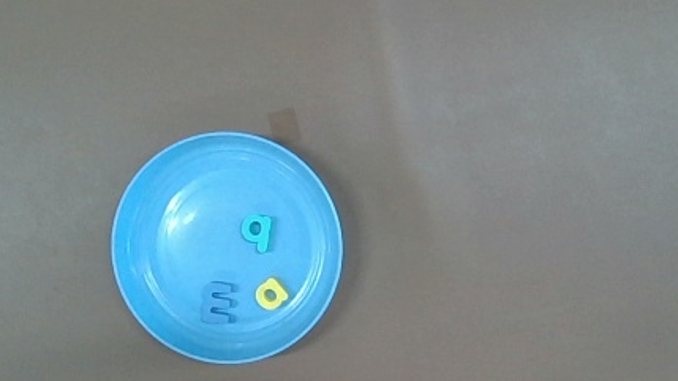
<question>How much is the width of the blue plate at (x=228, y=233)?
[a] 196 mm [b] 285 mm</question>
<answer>a</answer>
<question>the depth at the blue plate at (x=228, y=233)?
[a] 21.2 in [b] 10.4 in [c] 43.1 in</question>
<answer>a</answer>
